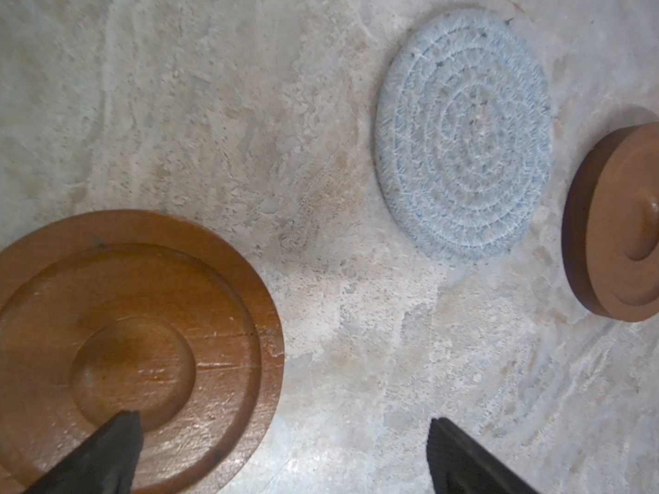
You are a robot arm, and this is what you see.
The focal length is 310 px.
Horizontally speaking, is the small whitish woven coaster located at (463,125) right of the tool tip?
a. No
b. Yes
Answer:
b
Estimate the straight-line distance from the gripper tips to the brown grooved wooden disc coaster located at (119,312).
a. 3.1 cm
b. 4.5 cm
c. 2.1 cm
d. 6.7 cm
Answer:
d
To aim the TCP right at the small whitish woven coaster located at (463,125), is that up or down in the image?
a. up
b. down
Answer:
a
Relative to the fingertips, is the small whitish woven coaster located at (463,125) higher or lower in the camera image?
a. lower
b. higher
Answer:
b
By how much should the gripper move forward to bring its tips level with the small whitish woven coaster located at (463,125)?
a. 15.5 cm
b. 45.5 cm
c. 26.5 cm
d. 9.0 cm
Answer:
d
